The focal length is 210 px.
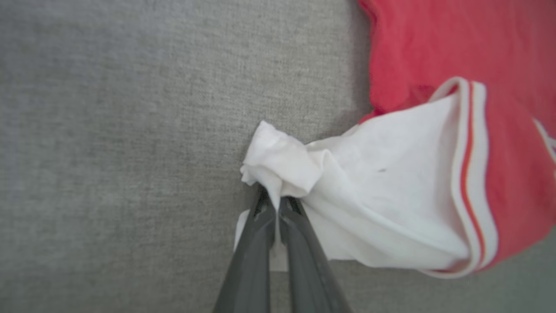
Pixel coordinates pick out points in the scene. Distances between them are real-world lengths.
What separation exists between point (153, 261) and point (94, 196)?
31 mm

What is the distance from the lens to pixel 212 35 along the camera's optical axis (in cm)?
8.2

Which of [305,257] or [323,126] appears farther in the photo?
[323,126]

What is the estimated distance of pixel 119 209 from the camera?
7.4cm

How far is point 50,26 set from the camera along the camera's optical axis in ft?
0.233

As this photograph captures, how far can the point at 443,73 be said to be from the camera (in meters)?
0.118

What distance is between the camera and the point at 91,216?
0.236 feet

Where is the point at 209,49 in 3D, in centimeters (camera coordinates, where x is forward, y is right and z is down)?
(8.1, -2.6, -3.9)

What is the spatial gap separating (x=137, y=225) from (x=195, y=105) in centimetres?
4.8

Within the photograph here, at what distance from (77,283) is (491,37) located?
25.0 centimetres

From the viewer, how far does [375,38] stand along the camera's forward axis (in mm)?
97

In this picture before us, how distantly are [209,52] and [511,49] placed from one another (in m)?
0.195

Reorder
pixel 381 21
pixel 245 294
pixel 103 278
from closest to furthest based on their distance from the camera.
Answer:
pixel 245 294 < pixel 103 278 < pixel 381 21

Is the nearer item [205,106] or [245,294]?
[245,294]

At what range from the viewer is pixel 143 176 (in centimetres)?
7.5

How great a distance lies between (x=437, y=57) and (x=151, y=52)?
0.143 metres

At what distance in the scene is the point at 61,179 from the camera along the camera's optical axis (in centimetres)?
7.0

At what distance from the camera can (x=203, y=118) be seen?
80 millimetres

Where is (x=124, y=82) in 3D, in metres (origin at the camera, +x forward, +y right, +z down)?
(0.075, -0.054, -0.024)

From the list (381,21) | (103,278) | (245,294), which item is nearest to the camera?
(245,294)

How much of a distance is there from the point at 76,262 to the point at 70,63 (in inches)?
2.75

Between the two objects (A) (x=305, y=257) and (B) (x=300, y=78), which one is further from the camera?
(B) (x=300, y=78)

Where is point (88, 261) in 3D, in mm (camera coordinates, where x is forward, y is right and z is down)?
(72, -66, 39)
